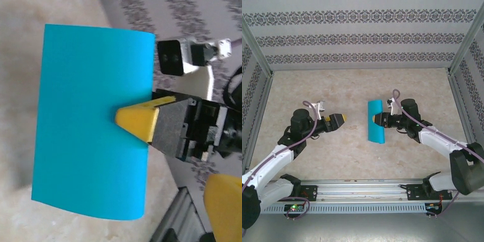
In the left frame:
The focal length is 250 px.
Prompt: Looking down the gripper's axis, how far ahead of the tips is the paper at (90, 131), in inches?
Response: roughly 5.5 inches

